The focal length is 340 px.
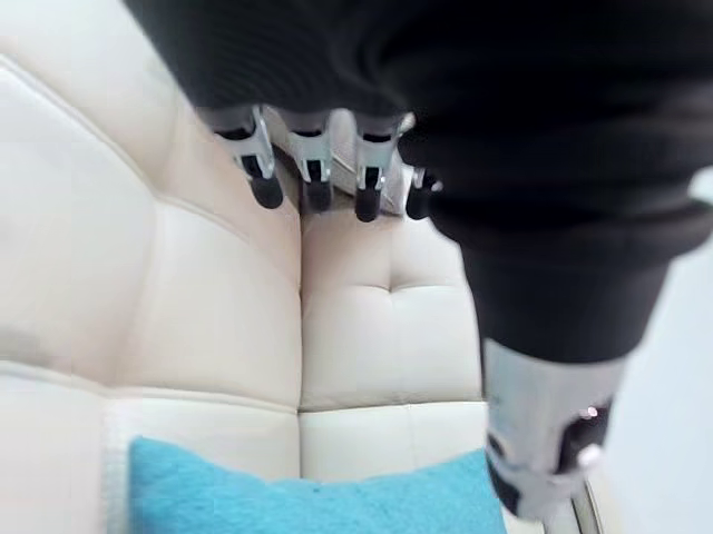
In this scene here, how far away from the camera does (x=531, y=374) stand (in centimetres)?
6.2

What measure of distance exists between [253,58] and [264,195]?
101 mm

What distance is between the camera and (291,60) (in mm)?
69

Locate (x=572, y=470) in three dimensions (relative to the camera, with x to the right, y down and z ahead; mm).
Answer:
(43, 40, 71)

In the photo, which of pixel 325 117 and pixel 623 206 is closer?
pixel 623 206

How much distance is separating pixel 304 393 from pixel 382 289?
224 millimetres

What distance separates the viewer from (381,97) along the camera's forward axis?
0.238 ft

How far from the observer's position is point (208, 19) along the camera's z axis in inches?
2.38

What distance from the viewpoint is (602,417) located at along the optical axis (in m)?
0.07

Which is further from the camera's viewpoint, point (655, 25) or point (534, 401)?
point (534, 401)

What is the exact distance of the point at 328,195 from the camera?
7.88 inches

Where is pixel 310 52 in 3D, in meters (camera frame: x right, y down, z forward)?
(-0.011, -0.044, 0.066)

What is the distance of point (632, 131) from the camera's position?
1.76 inches

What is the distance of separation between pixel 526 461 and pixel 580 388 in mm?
22

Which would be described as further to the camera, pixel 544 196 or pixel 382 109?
pixel 382 109

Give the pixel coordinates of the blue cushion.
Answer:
(302, 502)

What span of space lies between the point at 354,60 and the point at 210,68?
33mm

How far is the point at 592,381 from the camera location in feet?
0.20
